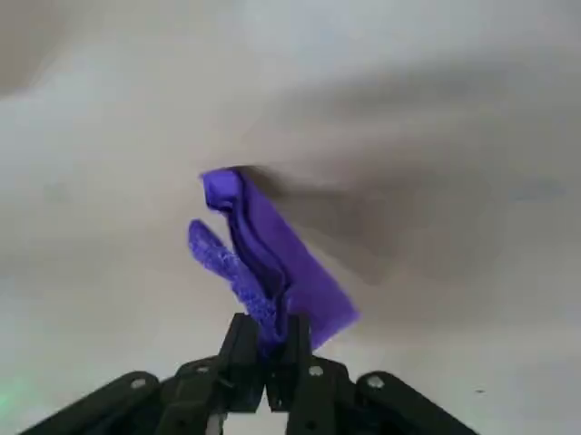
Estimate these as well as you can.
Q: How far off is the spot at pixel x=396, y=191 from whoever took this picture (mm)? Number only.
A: 319
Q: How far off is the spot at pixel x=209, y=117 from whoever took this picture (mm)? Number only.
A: 324
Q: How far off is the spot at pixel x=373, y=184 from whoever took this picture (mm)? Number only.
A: 321
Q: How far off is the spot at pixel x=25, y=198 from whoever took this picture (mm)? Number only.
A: 415
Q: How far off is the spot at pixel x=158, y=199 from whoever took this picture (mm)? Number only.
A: 377
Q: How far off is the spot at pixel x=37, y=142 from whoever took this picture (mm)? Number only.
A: 375
